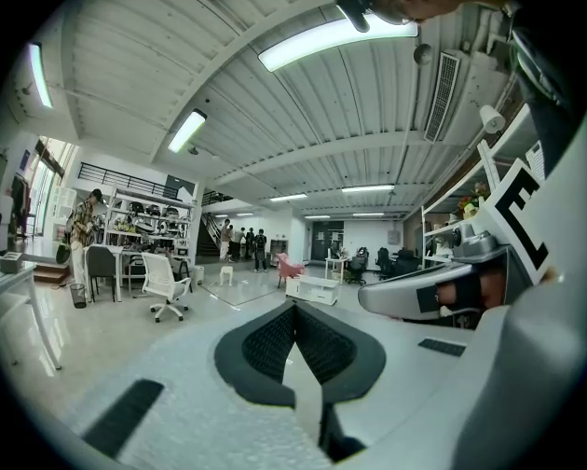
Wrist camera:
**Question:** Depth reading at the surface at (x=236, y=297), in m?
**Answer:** 2.49 metres.

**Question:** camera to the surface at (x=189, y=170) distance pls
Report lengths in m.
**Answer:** 3.11 metres.

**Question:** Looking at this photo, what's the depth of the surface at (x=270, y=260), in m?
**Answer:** 6.06 metres.

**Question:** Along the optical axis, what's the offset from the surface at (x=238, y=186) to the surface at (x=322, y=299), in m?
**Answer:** -1.92 metres.

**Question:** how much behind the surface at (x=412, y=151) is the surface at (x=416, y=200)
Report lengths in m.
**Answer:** 2.04 metres.

